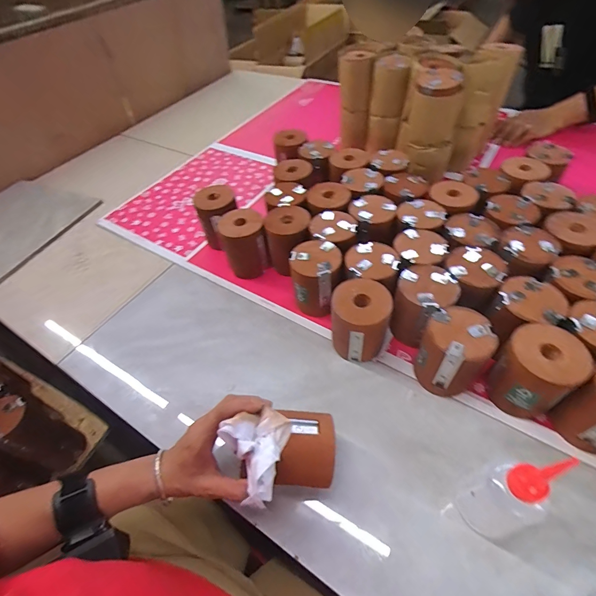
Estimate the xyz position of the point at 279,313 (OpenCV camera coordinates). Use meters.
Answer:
(-0.032, 0.026, 0.577)

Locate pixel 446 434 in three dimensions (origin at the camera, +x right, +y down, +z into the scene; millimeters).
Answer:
(190, 175, 431)

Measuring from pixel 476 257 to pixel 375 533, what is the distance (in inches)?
15.04

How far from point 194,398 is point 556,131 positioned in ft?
3.547

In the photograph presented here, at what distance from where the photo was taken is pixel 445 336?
41.0 centimetres

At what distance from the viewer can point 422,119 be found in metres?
0.652

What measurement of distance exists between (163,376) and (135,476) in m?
0.179

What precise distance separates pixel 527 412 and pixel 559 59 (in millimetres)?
1070

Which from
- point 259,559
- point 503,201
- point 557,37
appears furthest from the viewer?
point 557,37

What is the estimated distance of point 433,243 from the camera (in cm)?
51.6

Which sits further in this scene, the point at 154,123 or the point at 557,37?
the point at 154,123

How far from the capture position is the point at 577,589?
0.330 metres

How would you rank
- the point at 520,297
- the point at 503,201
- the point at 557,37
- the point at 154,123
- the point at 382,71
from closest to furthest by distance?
1. the point at 520,297
2. the point at 503,201
3. the point at 382,71
4. the point at 557,37
5. the point at 154,123

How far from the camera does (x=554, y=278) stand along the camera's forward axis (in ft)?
1.489

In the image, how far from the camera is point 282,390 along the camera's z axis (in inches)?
19.07

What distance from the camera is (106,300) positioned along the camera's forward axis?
64.3 cm

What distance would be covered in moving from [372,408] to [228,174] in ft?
2.312

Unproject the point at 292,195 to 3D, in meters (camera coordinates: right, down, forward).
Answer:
(-0.010, -0.195, 0.637)

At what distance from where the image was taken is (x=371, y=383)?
485 mm

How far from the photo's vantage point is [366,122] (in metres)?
0.837

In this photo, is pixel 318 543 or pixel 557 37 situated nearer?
pixel 318 543

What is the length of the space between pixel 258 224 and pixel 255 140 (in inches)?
26.20

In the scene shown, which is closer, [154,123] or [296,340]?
[296,340]
